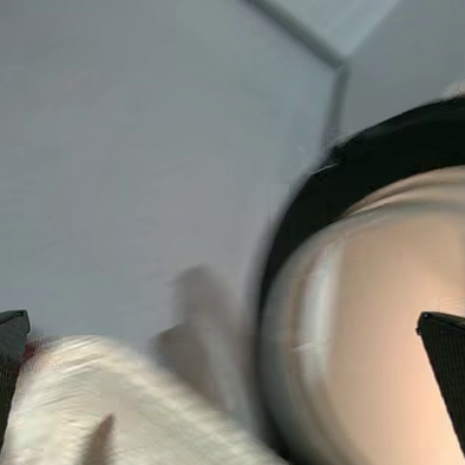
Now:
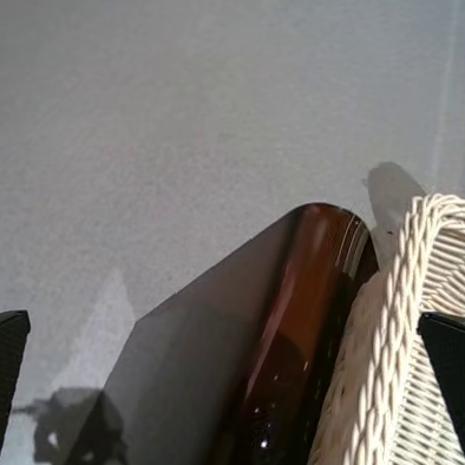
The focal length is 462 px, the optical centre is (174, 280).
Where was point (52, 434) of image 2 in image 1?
out of view
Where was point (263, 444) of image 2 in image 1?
out of view
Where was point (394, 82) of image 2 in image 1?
[213, 198]
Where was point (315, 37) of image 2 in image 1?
[148, 148]
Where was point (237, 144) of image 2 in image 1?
[53, 237]
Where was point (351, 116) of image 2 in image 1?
[169, 223]
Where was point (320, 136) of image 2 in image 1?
[137, 238]
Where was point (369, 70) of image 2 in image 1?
[193, 184]
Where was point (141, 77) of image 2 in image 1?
out of view
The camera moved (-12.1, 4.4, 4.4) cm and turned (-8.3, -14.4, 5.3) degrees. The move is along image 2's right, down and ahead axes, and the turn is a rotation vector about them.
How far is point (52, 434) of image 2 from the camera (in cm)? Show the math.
Match in image 1: out of view, so can't triangulate
Estimated depth ≈ 53.4 cm
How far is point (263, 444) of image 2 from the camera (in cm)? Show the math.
Match in image 1: out of view, so can't triangulate
Estimated depth ≈ 21.5 cm
